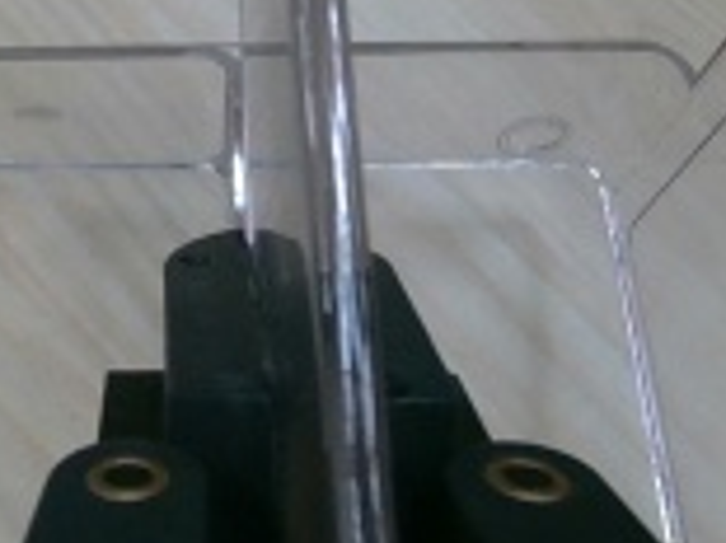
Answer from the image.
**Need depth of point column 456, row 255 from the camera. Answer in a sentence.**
From the lens, point column 456, row 255 is about 24.2 centimeters away.

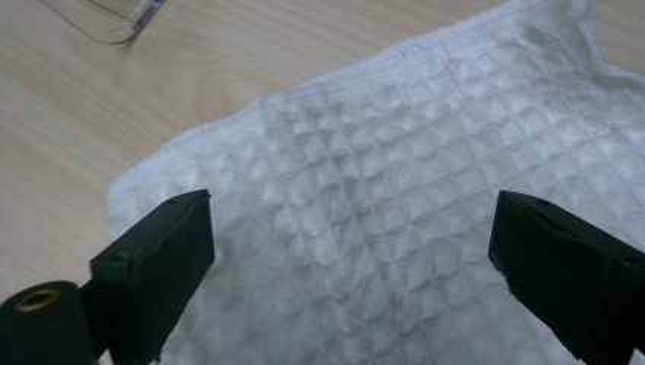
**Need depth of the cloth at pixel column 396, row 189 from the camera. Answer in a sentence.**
From the lens, the cloth at pixel column 396, row 189 is about 13.8 centimeters away.

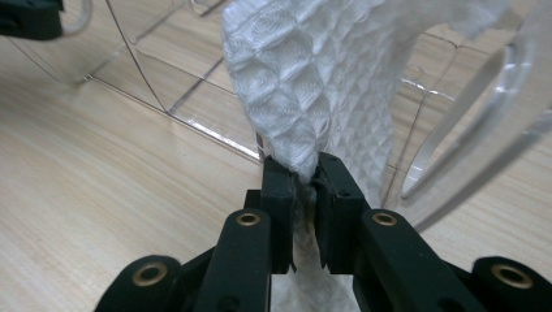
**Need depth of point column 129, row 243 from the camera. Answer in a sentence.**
From the lens, point column 129, row 243 is about 15.9 centimeters away.

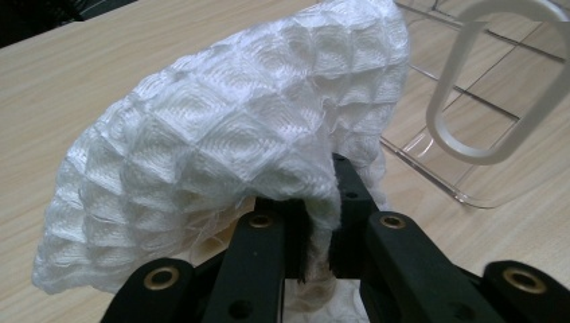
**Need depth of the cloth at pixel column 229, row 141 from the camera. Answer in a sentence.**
From the lens, the cloth at pixel column 229, row 141 is about 7.2 centimeters away.

